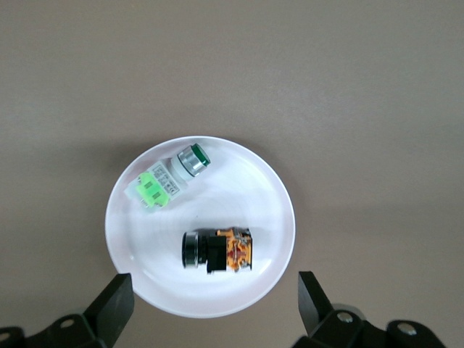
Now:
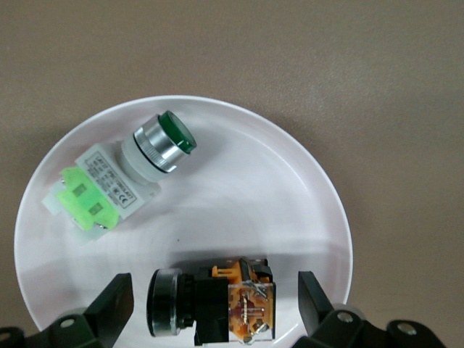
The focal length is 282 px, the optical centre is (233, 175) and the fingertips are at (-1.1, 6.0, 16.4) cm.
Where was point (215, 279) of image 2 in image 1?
[219, 236]
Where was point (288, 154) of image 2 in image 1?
[260, 168]
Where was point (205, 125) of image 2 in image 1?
[215, 150]
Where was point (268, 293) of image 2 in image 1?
[248, 244]
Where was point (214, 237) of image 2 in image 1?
[218, 214]
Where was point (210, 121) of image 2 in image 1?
[218, 148]
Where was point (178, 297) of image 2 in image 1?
[199, 246]
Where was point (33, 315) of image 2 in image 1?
[114, 258]
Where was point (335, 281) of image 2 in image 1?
[286, 240]
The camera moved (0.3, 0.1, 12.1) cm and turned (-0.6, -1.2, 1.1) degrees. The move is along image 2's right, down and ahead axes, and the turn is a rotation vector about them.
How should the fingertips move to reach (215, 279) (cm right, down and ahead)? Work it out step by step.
Match in image 1: (219, 236)
Lens distortion: small
With the camera's turn undone = (219, 236) rotated by (0.6, 1.2, -1.1) degrees = (226, 233)
Disparity in y = 233 − 279 = -46 px
Pixels from centre = 233 − 175 = 58 px
Depth = (focal length × move down − pixels from centre × move ahead) / disparity = (282 × 0.1 − 58 × 12.1) / (-46) = (28.2 − 701.8) / (-46) = -673.6 / (-46) = 14.6 cm
Right of the camera = (x − centre x) × depth / focal length = (215 − 233) × 14.6 / 282 = -0.9 cm
Down from the camera = (y − centre y) × depth / focal length = (279 − 175) × 14.6 / 282 = 5.4 cm
From the fingertips = (right, down, depth) − fingertips = (-0.9, 5.4, 14.6) − (-1.1, 6.0, 16.4) = (0.2, -0.6, -1.8) cm
Between the fingers? yes
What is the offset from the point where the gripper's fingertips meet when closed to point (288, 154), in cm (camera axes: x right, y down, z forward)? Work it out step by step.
Match in image 1: (260, 168)
Lens distortion: small
With the camera's turn undone = (260, 168) rotated by (0.6, 1.2, -1.1) degrees = (266, 164)
Disparity in x = 266 − 288 = -22 px
Pixels from centre = 266 − 233 = 33 px
Depth = (focal length × move right − pixels from centre × move ahead) / disparity = (282 × 0.3 − 33 × 12.1) / (-22) = (84.6 − 399.3) / (-22) = -314.7 / (-22) = 14.3 cm
Right of the camera = (x − centre x) × depth / focal length = (288 − 233) × 14.3 / 282 = 2.8 cm
Down from the camera = (y − centre y) × depth / focal length = (154 − 175) × 14.3 / 282 = -1.1 cm
From the fingertips = (right, down, depth) − fingertips = (2.8, -1.1, 14.3) − (-1.1, 6.0, 16.4) = (3.9, -7.1, -2.1) cm
Between the fingers? no
